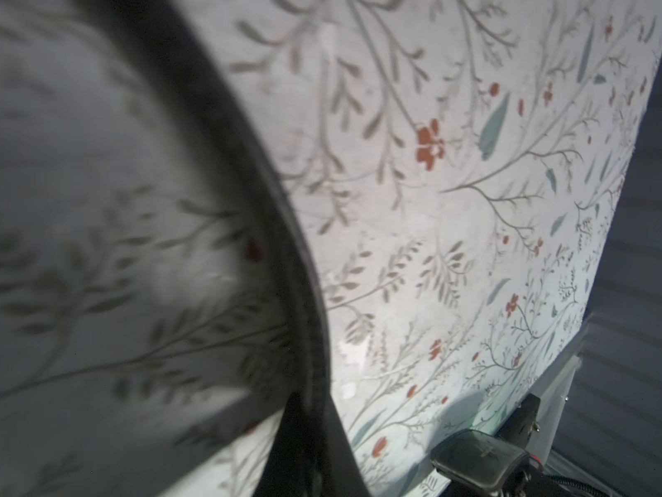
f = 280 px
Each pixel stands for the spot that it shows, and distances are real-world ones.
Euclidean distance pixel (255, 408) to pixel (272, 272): 45 mm.
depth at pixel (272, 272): 83 mm.
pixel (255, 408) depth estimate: 91 mm.
